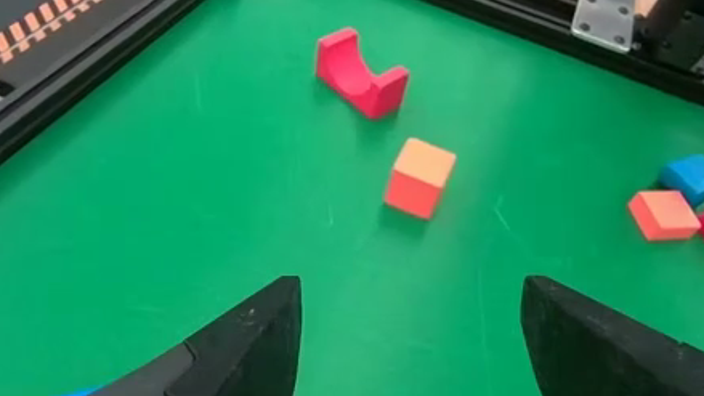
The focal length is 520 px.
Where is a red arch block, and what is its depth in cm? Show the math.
Pixel: (360, 74)
Opposite edges: (319, 41), (400, 105)
Span in the image = √((400 - 319)² + (105 - 41)²) = 103 px
True span ≈ 7.1 cm
Depth = focal length · true span / span in the image = 520 · 7.1 / 103 = 35.8 cm
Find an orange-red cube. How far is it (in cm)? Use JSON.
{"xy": [419, 177], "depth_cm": 29.4}
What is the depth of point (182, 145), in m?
0.323
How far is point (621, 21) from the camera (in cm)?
45.0
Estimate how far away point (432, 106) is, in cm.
38.1
